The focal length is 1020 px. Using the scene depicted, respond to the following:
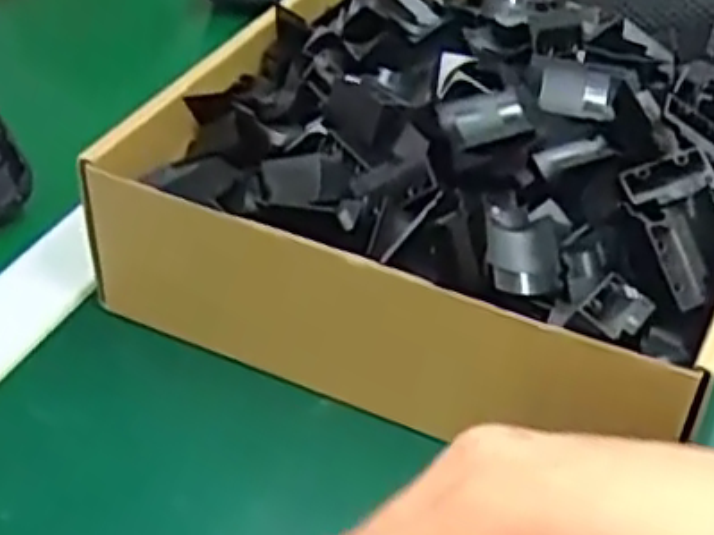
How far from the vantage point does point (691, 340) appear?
1.132ft

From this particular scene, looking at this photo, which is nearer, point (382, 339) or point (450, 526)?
point (450, 526)

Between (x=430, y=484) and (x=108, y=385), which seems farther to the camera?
(x=108, y=385)

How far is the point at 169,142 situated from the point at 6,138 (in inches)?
3.88

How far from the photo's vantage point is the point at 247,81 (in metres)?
0.453

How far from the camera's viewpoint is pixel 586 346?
31.8 cm

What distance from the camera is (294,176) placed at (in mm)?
383

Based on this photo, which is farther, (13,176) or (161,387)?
(13,176)

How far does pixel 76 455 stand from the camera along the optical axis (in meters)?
0.365

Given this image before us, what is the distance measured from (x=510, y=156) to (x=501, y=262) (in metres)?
0.051

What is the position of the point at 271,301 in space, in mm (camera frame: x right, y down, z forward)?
(-31, 12, 370)

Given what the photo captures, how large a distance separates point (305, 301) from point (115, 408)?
0.279 feet

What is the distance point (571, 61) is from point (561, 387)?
0.150 metres

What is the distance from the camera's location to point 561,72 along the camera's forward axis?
0.409 metres

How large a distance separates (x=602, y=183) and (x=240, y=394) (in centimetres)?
15.8

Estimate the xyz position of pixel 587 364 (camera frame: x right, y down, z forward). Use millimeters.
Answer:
(73, 31, 321)

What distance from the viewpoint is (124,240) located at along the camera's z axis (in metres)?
0.389

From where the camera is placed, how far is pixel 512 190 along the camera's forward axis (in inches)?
14.76

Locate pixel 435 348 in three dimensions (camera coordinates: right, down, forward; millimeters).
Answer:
(27, 27, 343)

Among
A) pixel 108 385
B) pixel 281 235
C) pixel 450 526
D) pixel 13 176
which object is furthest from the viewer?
pixel 13 176

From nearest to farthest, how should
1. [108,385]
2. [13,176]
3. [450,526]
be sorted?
[450,526] → [108,385] → [13,176]

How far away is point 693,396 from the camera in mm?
310

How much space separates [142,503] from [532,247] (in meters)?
0.160
